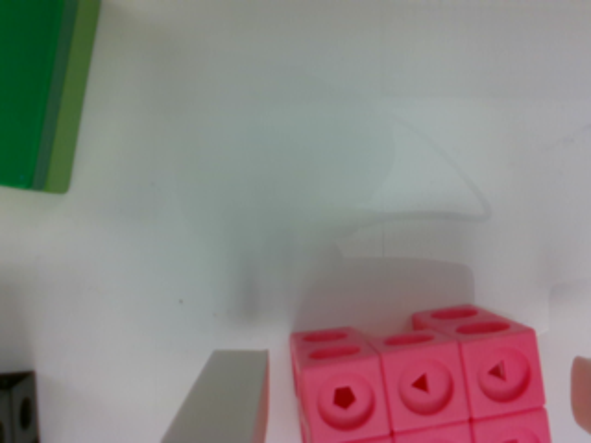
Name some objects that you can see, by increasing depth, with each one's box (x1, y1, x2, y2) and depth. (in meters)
1. green block: [0, 0, 68, 188], 0.135 m
2. pink plastic cube: [371, 330, 469, 432], 0.136 m
3. pink plastic cube: [296, 334, 392, 443], 0.137 m
4. pink plastic cube: [441, 317, 545, 419], 0.137 m
5. black plastic cube: [0, 373, 39, 443], 0.148 m
6. green block: [42, 0, 100, 194], 0.153 m
7. pink plastic cube: [290, 327, 364, 397], 0.161 m
8. pink plastic cube: [412, 305, 499, 330], 0.164 m

